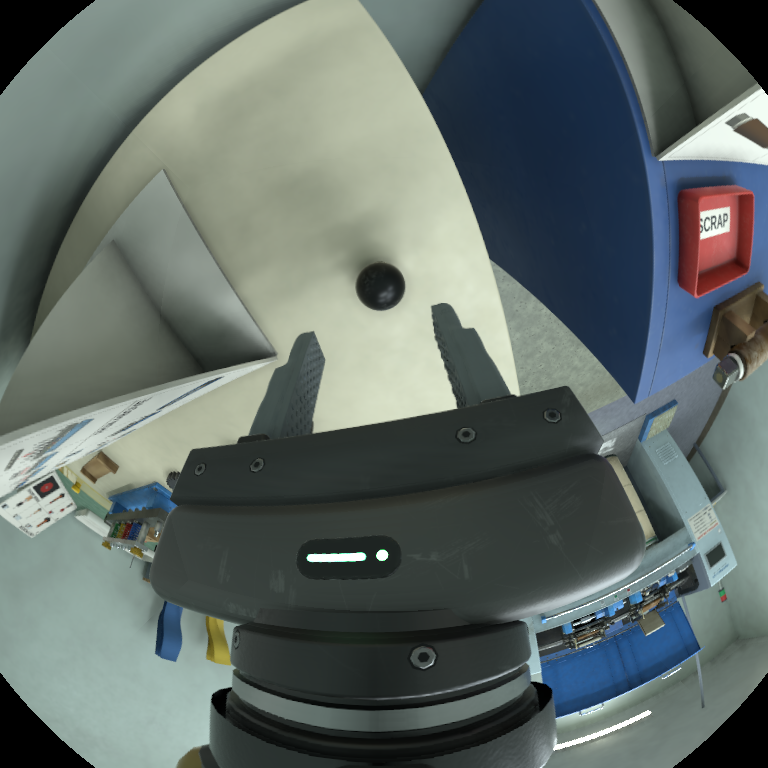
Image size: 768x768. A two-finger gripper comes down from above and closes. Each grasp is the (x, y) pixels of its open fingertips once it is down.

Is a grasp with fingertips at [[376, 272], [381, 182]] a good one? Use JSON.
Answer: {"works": false, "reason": "finger_hits_object"}

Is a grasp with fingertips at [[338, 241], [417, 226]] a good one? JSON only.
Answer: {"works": false, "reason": "misses"}

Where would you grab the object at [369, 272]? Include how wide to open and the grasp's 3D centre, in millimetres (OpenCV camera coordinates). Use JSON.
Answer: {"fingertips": [[341, 279], [417, 276]], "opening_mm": 53, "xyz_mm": [-3, -74, 192]}

